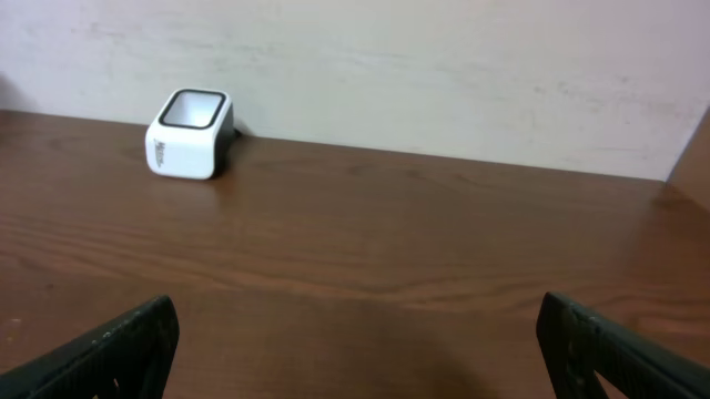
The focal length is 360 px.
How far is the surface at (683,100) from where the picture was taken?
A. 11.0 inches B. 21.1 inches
B. 21.1 inches

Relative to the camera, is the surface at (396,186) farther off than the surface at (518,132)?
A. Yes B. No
B. No

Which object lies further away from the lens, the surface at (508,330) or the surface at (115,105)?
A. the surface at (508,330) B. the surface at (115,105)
B. the surface at (115,105)

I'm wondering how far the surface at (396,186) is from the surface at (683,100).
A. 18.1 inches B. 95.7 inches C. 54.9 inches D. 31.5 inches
A. 18.1 inches

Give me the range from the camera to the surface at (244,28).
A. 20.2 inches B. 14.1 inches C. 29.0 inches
A. 20.2 inches

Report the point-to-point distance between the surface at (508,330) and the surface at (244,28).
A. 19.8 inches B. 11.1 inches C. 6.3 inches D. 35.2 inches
A. 19.8 inches

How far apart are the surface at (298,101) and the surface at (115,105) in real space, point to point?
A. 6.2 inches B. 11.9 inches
B. 11.9 inches

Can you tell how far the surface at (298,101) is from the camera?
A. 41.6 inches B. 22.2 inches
B. 22.2 inches

